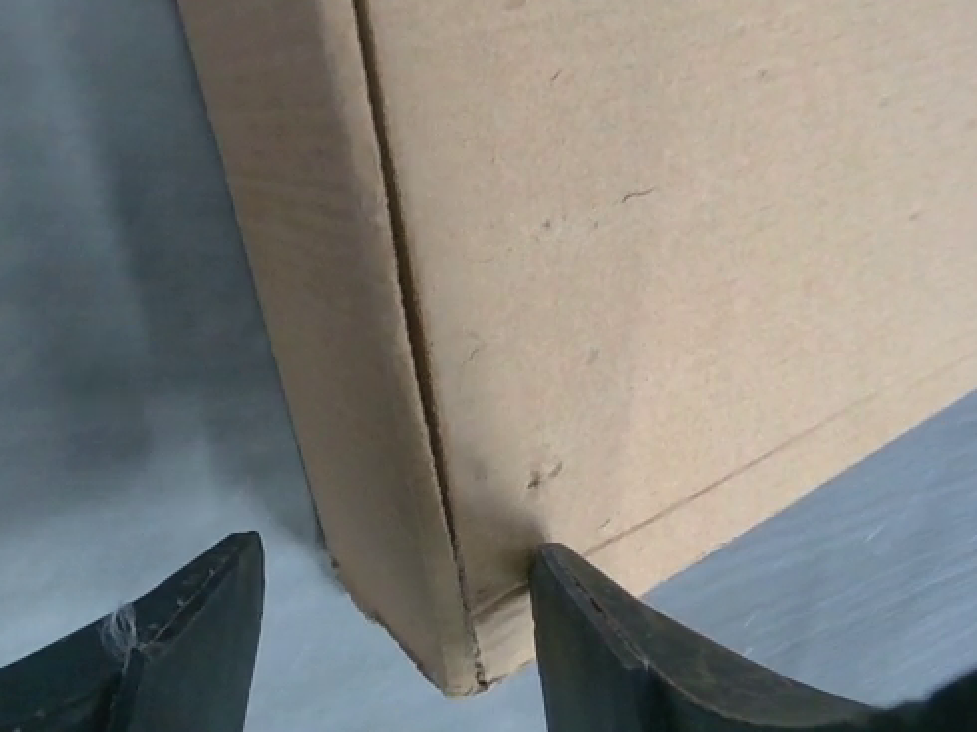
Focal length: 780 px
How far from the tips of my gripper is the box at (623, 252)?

about 68 millimetres

